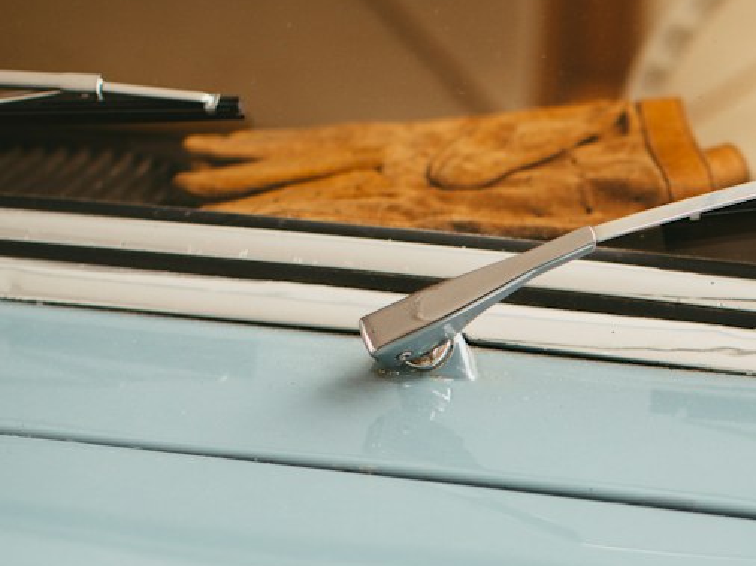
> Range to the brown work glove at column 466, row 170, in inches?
45.6 in
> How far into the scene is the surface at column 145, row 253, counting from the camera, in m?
1.103 m
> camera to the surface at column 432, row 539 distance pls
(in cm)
97.8 cm
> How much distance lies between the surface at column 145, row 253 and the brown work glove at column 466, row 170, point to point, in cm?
14.4 cm
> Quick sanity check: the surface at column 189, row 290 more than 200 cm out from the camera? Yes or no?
no
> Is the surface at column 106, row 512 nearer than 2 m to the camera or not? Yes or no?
yes
